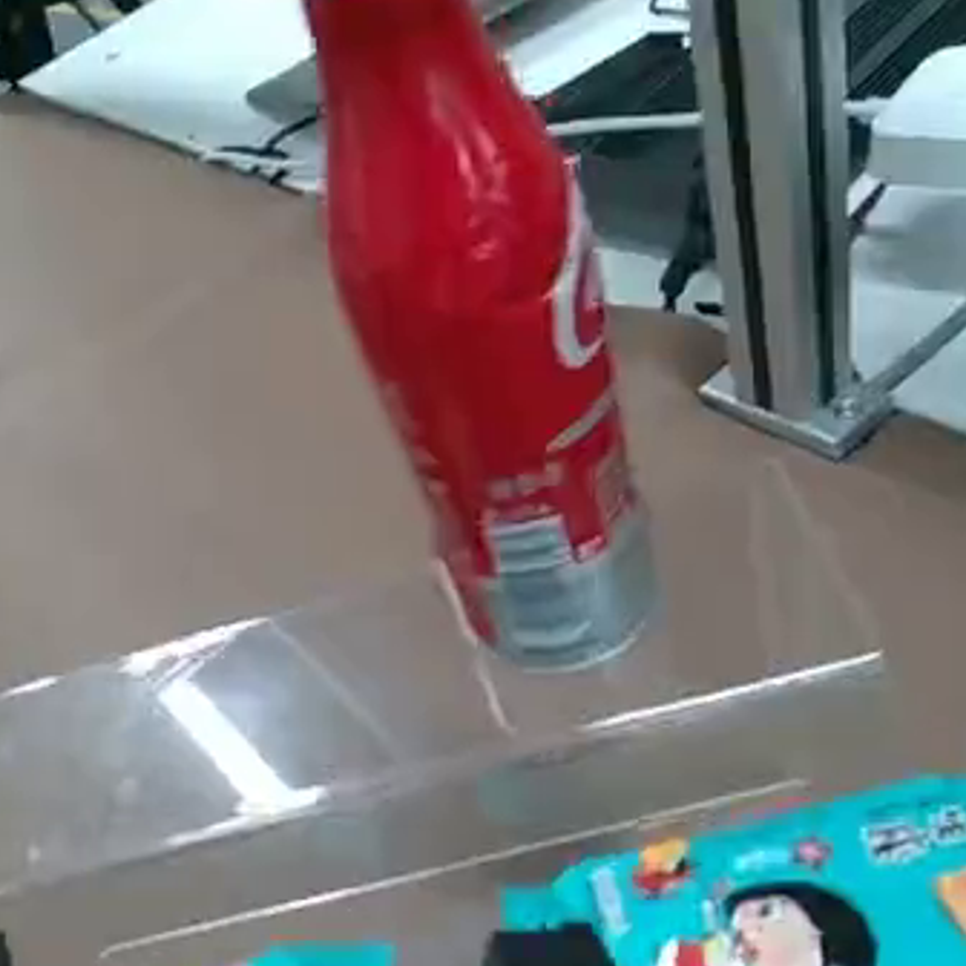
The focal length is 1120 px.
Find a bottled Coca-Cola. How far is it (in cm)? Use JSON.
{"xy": [478, 288], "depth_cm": 20.7}
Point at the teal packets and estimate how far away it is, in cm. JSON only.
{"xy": [812, 921], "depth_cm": 23.8}
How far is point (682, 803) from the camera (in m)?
0.410
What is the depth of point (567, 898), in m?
0.265
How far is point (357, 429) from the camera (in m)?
0.635
